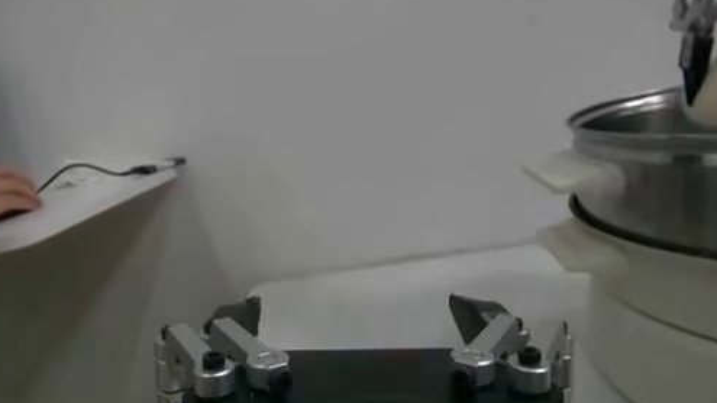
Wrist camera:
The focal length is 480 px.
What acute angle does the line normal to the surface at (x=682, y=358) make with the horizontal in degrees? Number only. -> 3
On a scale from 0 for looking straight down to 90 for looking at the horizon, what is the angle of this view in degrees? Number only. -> 75
